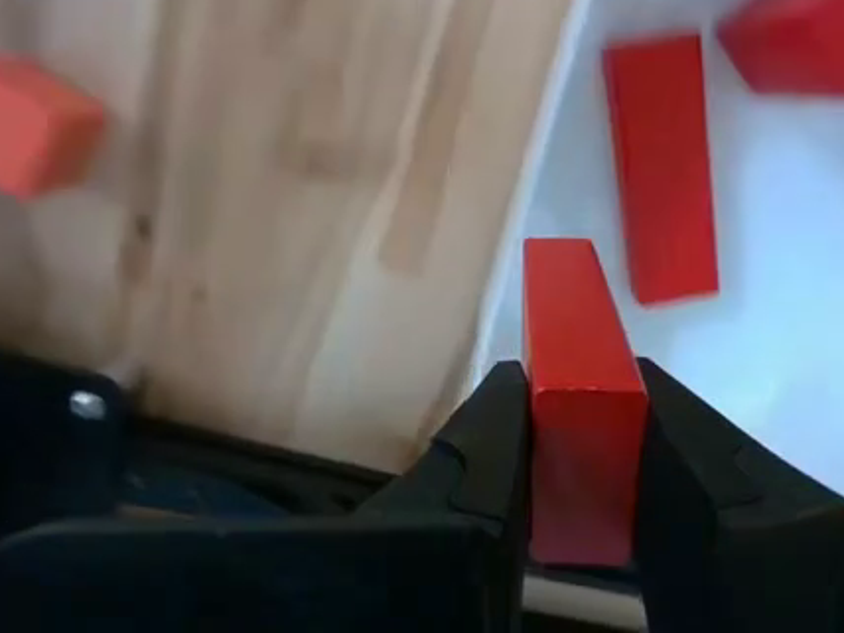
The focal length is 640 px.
<question>If I put my fingers on the left side of the red block at column 576, row 387, from the camera's view, are they between the red block at column 576, row 387 and the orange-coral cube at column 10, row 121?</question>
<answer>yes</answer>
<question>True or false: from the camera, it is false that the orange-coral cube at column 10, row 121 is left of the red block at column 576, row 387?</question>
<answer>false</answer>
<question>Pulled directly away from the camera, would the red block at column 576, row 387 lead the way ahead of the orange-coral cube at column 10, row 121?</question>
<answer>no</answer>
